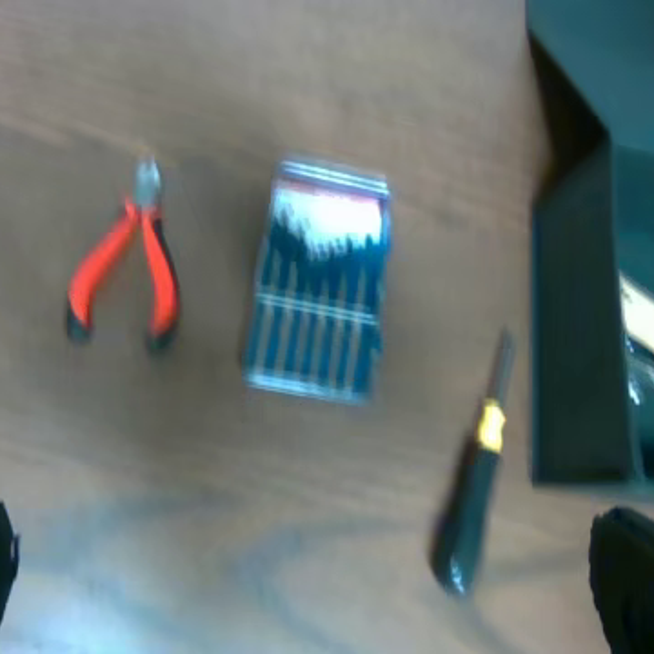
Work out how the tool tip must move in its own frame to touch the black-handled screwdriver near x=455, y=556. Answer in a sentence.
To land the fingertips on the black-handled screwdriver near x=455, y=556, translate the gripper 77 mm right, 164 mm down and 147 mm forward.
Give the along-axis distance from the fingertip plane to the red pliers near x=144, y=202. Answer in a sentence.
The approach depth from the fingertips to the red pliers near x=144, y=202 is about 257 mm.
